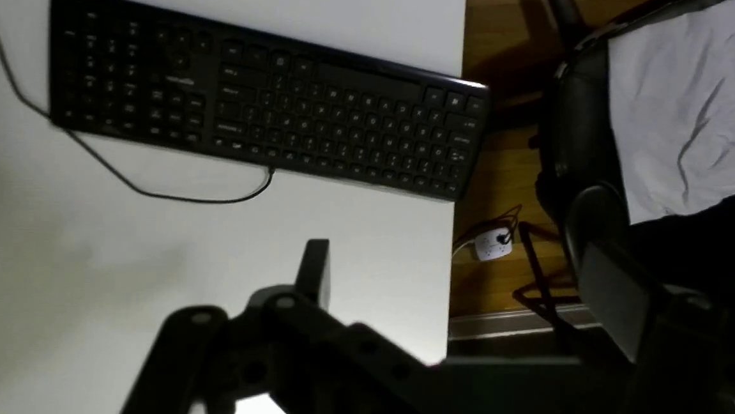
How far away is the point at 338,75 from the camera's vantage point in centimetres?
48.5

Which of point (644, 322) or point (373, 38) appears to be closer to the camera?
point (644, 322)

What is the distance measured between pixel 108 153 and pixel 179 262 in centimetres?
15.3

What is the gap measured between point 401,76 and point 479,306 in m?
1.192

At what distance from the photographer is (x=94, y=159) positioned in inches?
20.30

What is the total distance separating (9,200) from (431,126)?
484 mm

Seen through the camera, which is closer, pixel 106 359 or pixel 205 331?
pixel 205 331

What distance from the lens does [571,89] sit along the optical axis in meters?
0.814

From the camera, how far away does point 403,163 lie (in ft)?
1.736

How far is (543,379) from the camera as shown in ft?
0.300

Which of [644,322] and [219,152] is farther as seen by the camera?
[219,152]

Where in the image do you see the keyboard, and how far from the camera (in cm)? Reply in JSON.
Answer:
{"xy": [310, 113], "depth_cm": 50.0}

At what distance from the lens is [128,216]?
54.8cm

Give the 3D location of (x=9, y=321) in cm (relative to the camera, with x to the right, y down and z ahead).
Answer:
(-45.9, 14.7, 59.8)

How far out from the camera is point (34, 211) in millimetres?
536

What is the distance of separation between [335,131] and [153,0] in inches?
8.56

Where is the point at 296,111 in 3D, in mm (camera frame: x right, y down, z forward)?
(-75, -101, 495)

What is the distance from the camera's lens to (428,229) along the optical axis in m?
0.586
